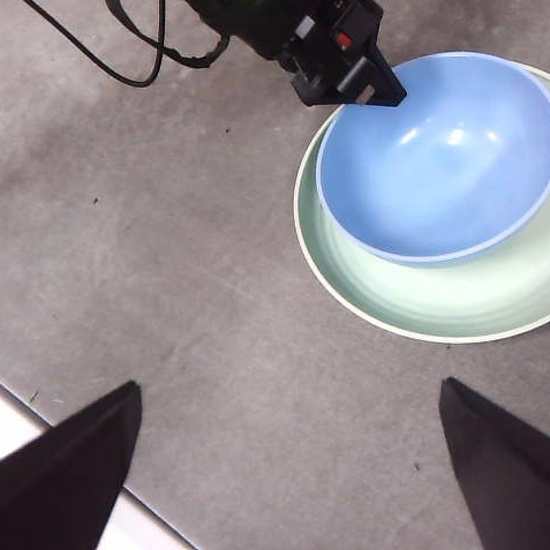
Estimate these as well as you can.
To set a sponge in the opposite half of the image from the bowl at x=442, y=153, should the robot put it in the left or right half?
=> left
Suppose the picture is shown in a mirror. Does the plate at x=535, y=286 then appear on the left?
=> yes
